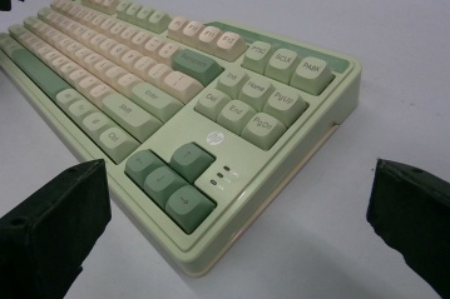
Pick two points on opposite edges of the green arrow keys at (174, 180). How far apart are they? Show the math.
Real size ≈ 3.6 cm
Opposite edges: (154, 201), (204, 150)
Apparent size = √((204 − 154)² + (201 − 150)²) = 71 px
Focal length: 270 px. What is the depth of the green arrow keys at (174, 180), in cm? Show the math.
Distance = focal length × real size ÷ apparent size = 270 × 3.6 ÷ 71 = 13.7 cm
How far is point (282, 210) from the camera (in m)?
0.144
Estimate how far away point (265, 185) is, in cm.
13.5
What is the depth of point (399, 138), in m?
0.159
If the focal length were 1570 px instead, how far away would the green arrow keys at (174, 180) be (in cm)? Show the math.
Distance = focal length × real size ÷ apparent size = 1570 × 3.6 ÷ 71 = 79.6 cm
